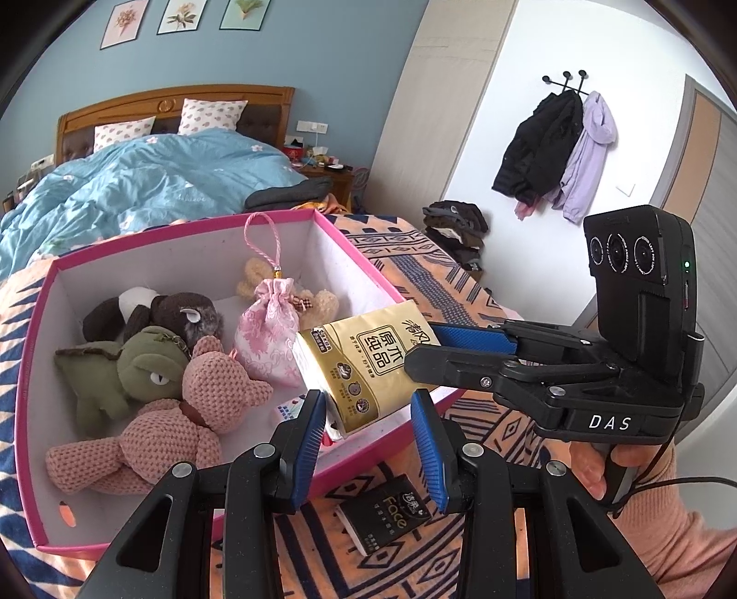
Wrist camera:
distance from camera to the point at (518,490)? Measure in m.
around 0.062 meters
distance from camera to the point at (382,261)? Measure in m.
around 0.457 meters
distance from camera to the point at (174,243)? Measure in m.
around 0.212 meters
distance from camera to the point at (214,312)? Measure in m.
around 0.226 meters
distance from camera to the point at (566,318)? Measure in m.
around 1.213 meters
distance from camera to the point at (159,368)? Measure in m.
around 0.162 meters
